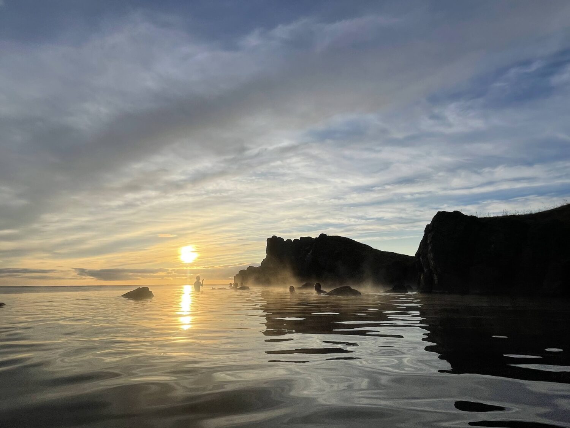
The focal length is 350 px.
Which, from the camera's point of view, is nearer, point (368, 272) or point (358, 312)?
point (358, 312)

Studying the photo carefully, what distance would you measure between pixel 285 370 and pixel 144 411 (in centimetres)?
219

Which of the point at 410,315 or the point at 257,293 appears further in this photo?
the point at 257,293

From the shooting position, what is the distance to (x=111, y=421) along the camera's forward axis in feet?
10.7

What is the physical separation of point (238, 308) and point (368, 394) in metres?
15.3

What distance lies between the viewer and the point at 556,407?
356 cm

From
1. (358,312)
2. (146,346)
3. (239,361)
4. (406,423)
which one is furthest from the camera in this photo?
(358,312)

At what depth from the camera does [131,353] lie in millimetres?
6574

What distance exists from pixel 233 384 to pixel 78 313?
1427 centimetres

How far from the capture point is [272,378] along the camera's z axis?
4.73 meters

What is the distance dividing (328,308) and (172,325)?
9187mm

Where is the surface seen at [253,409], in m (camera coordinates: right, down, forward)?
(-0.33, 2.03, 3.62)

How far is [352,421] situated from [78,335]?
820 centimetres

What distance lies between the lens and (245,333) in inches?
360

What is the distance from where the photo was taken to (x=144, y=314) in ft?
49.6

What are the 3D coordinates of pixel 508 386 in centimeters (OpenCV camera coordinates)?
(275, 212, 428)

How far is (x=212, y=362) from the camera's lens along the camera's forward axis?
5781mm

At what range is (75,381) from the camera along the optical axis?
470 centimetres

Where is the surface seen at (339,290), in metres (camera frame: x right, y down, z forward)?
(5.90, 8.17, 37.41)

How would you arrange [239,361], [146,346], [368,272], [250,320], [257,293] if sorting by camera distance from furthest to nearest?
[368,272]
[257,293]
[250,320]
[146,346]
[239,361]

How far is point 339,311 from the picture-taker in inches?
631

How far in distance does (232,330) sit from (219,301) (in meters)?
18.2

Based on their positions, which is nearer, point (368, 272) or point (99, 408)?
point (99, 408)
